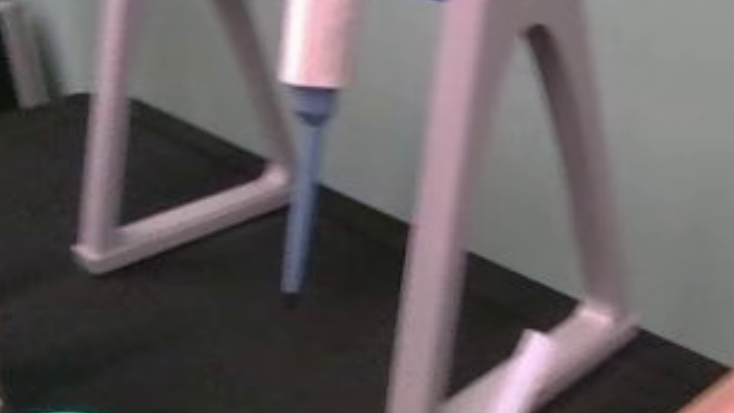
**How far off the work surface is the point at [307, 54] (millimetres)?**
177 mm

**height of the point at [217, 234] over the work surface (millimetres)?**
0 mm

